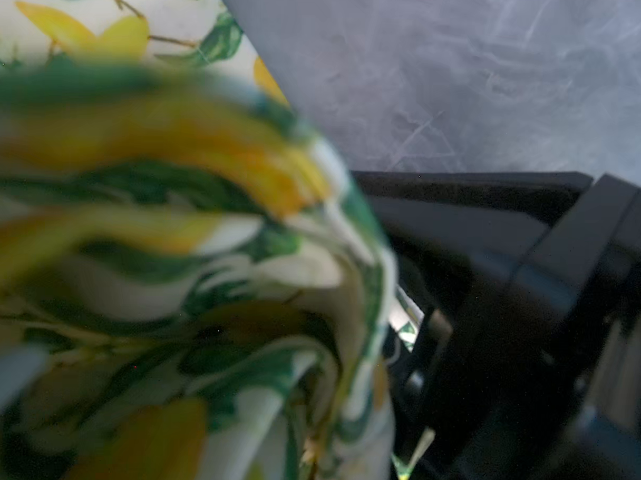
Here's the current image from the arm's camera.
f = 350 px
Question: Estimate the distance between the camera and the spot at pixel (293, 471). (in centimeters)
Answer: 9.7

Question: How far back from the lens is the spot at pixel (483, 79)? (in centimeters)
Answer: 12.8

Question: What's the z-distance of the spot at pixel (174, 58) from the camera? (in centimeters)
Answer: 12.7

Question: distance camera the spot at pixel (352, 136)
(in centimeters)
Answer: 13.6

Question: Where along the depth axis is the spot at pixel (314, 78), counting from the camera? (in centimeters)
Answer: 13.2

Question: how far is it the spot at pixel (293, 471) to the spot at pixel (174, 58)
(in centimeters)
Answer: 12.8

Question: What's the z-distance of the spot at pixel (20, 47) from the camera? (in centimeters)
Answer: 12.8

